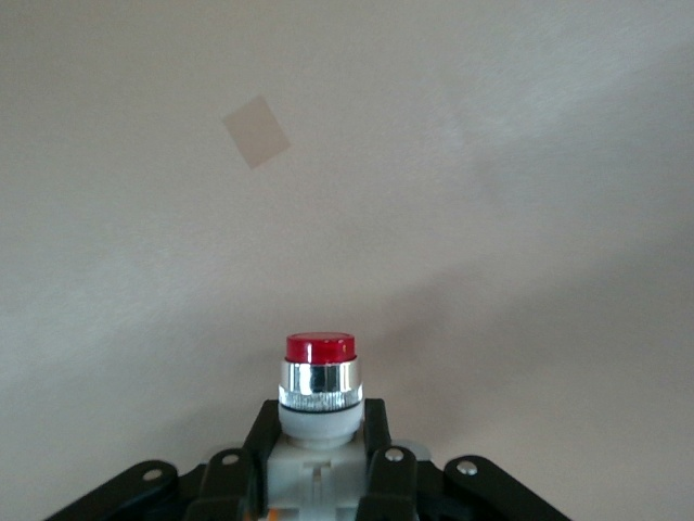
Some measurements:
### From where this photo was taken, how far away is point 268,447?
(A) 62 mm (B) 129 mm
(B) 129 mm

### Given point 463,484 and point 213,203, return the one closer to the camera.
(A) point 213,203 (B) point 463,484
(B) point 463,484

### Determine whether point 510,53 is positioned at a distance of less than 300 mm from the camera.
(A) Yes (B) No
(A) Yes

